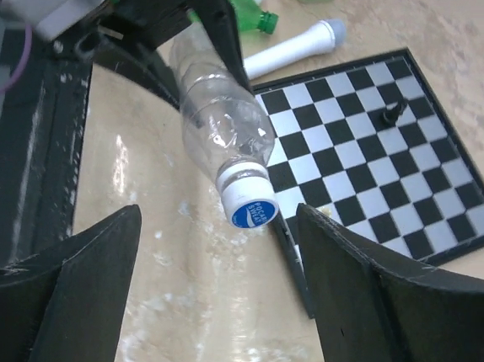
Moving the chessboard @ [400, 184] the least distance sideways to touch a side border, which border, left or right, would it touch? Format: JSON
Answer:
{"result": "right"}
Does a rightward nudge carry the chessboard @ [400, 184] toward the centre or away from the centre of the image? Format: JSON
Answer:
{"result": "away from the centre"}
